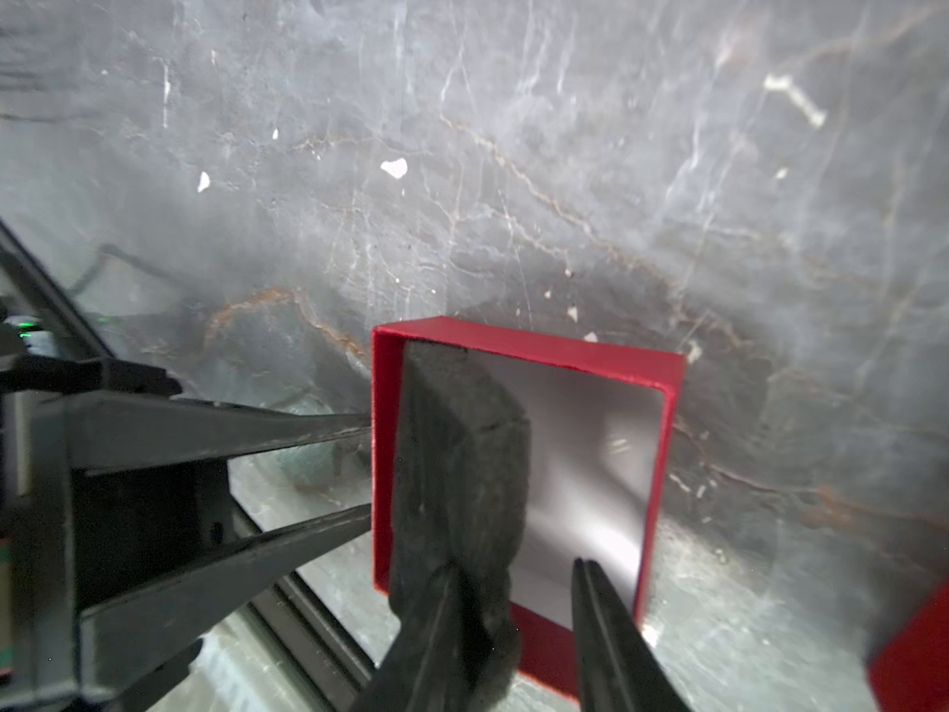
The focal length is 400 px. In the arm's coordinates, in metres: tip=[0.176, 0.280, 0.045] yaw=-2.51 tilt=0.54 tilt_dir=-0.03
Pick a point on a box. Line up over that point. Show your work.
Box: pixel (608, 512)
Spot straight below the gripper: (519, 581)
Gap right in the image ≈ 0.013 m
Gap up in the image ≈ 0.001 m
Image right, in the arm's axes = (cos(yaw), sin(yaw)) = (cos(-2.51), sin(-2.51)) = (-0.807, -0.590)
Image up, in the arm's axes = (-sin(yaw), cos(yaw)) = (0.590, -0.807)
Move = gap right × image right + gap up × image up = 0.013 × (-0.807, -0.590) + 0.001 × (0.590, -0.807) = (-0.010, -0.008) m
Target = tip + move = (0.176, 0.280) + (-0.010, -0.008) = (0.166, 0.272) m
Length of the move = √((-0.010)² + (-0.008)²) = 0.013 m
Lined up already (within 0.02 m)? 0.013 < 0.02, so yes
